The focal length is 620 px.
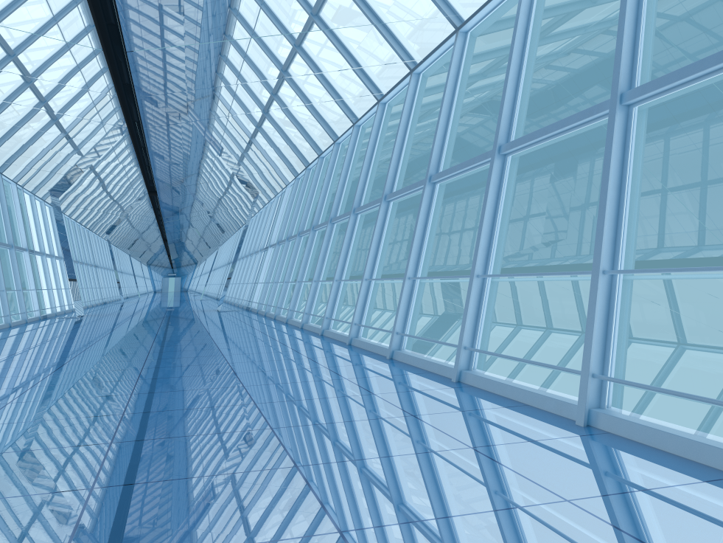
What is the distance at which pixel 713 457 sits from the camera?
3.52 metres

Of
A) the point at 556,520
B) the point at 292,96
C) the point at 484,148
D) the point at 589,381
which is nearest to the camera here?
the point at 556,520

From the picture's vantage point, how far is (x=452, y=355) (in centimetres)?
3154

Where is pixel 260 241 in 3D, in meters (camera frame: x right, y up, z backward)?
(-3.83, 1.13, -24.36)

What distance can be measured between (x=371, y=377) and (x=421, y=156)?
86.8ft

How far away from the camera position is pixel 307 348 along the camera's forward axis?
9881 mm

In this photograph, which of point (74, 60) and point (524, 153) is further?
point (524, 153)

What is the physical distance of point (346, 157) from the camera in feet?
47.4

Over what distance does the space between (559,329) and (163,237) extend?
2402cm

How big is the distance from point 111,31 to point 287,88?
3.83 metres

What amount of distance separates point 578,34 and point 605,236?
46408 millimetres

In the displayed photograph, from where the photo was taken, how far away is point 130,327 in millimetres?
16002

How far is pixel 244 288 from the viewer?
24189 mm

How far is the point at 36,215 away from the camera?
22.2m

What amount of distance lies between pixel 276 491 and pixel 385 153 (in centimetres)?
2802

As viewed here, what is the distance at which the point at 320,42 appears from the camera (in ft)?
26.3

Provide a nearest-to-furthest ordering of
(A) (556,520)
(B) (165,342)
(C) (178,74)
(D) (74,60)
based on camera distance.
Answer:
(A) (556,520) → (D) (74,60) → (C) (178,74) → (B) (165,342)

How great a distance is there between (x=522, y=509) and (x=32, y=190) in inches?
908

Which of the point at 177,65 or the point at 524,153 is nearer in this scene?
the point at 177,65

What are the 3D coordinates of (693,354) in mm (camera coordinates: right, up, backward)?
(22361, -5230, -45852)

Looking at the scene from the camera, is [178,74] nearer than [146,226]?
Yes

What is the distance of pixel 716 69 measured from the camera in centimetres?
388

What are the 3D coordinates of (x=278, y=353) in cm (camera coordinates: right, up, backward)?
(-114, -106, -930)
